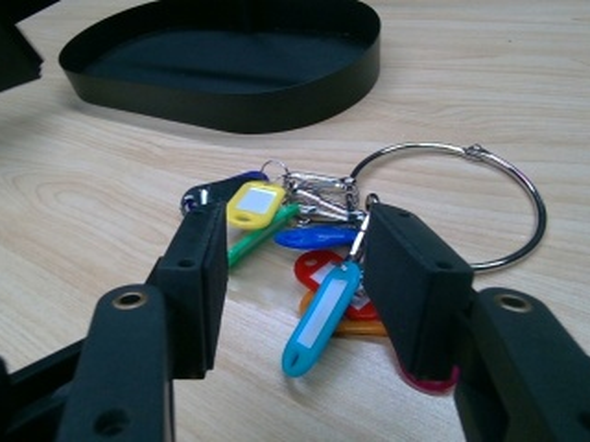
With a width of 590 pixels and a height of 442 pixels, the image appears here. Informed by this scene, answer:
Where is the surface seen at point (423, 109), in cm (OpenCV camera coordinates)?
(7.9, -7.0, 25.6)

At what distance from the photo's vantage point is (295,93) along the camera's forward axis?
0.24 m

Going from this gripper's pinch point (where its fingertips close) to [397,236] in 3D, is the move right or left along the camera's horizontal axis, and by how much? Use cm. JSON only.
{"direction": "right", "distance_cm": 2.2}

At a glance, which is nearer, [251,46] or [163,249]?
[163,249]

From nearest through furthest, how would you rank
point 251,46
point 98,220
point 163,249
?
1. point 163,249
2. point 98,220
3. point 251,46

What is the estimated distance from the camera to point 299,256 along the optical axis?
0.625 ft

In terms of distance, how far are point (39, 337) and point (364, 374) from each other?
14.5 cm

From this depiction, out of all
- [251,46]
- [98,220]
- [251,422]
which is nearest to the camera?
[251,422]

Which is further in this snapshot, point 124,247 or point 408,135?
point 408,135

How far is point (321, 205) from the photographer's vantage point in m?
0.19

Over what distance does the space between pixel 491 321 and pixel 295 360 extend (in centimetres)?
9.5

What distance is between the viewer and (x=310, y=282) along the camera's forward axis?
17.2 centimetres

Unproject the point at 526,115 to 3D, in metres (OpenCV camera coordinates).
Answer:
(0.131, -0.061, 0.238)

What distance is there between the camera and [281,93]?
0.788 ft

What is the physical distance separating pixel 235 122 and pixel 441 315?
8.36 inches

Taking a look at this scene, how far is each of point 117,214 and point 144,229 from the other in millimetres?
26

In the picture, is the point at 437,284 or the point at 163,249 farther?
the point at 163,249

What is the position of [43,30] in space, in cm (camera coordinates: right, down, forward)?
(-32.1, -24.4, 48.5)

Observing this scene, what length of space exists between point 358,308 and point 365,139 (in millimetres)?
122

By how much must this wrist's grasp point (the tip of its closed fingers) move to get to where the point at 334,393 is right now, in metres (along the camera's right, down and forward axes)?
(0.014, 0.055, 0.032)

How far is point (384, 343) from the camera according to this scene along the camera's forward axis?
0.16 m

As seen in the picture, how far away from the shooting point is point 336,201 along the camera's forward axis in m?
0.20

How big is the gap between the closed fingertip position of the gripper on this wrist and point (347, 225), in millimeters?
79

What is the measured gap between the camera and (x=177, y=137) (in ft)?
0.90

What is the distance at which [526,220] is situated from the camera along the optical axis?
0.611ft

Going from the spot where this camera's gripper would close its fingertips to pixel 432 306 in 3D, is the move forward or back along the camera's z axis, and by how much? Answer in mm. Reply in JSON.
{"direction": "back", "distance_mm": 37}

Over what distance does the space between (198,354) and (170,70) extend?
33.8 centimetres
